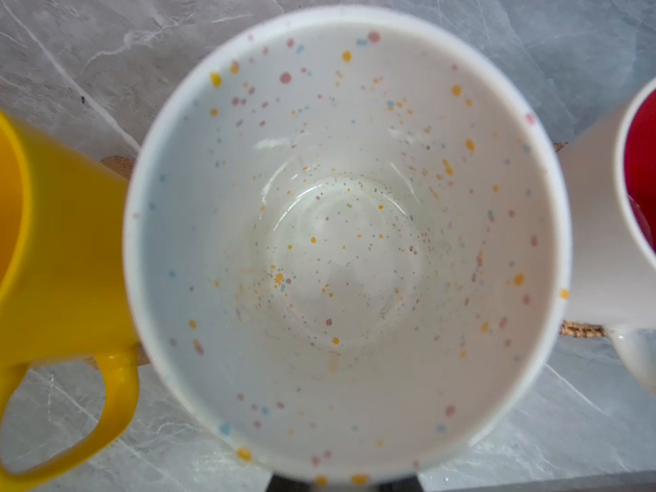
The spot at pixel (481, 383) — depth?
[A] 0.111 m
[B] 0.064 m
[C] 0.037 m
B
The spot at pixel (36, 215) — depth?
[A] 0.049 m
[B] 0.028 m
[C] 0.155 m
[D] 0.088 m
D
The spot at pixel (539, 430) — depth?
[A] 0.108 m
[B] 0.336 m
[C] 0.230 m
[D] 0.158 m
D
The spot at pixel (200, 18) — depth?
[A] 0.062 m
[B] 0.224 m
[C] 0.117 m
B
The spot at pixel (111, 280) — depth?
[A] 0.113 m
[B] 0.242 m
[C] 0.166 m
[D] 0.077 m
A
The spot at pixel (561, 62) — depth?
[A] 0.196 m
[B] 0.323 m
A
